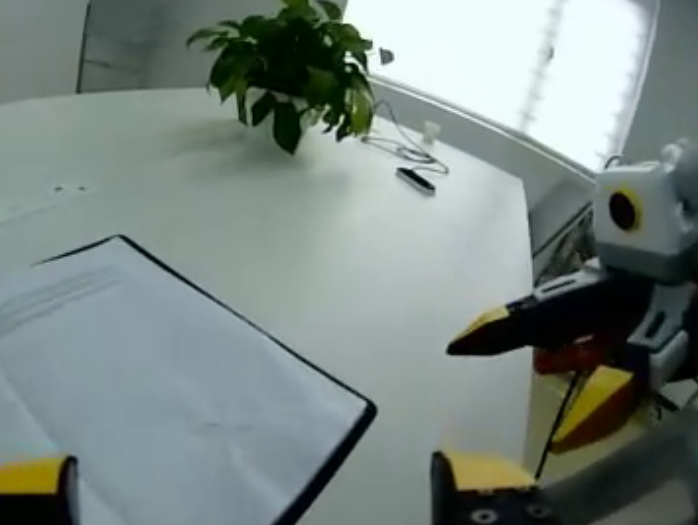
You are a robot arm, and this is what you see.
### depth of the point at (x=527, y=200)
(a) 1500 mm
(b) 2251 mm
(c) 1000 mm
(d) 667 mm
(b)

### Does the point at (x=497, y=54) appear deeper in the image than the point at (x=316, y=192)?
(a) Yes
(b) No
(a)

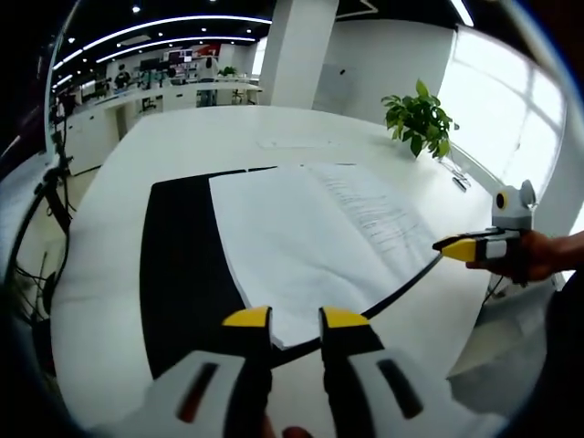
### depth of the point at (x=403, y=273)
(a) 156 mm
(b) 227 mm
(b)

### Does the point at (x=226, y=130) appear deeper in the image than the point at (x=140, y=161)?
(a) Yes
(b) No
(a)

